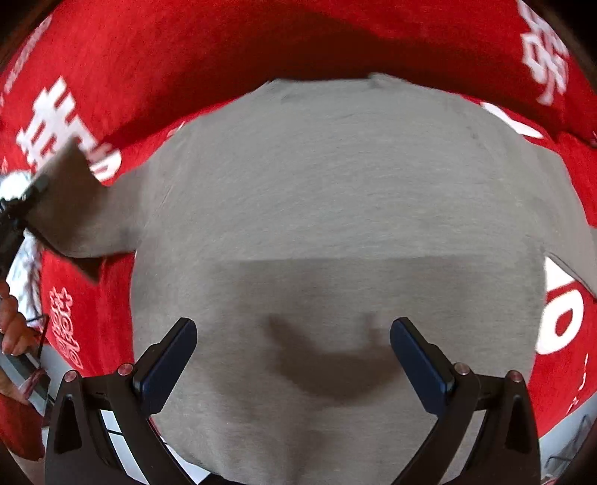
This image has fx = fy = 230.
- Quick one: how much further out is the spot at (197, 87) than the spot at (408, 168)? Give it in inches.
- Around 3.6 inches deeper.
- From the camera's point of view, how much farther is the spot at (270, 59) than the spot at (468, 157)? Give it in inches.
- Depth difference is 3.1 inches.
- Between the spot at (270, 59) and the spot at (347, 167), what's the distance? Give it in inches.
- I get 8.3 inches.
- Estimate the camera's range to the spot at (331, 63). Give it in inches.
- Estimated at 8.5 inches.
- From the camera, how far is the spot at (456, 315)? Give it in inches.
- About 5.1 inches from the camera.
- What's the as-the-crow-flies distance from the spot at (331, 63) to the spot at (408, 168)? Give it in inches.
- ~7.6 inches
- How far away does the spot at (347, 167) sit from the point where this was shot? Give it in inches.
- Roughly 6.4 inches.
